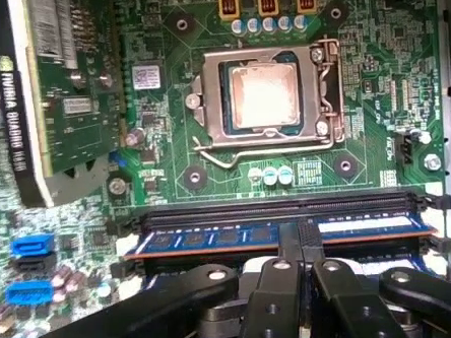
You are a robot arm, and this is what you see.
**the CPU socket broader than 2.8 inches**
No

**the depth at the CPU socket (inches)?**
Approx. 7.6 inches

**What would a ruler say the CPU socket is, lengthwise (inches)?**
Approx. 2.9 inches

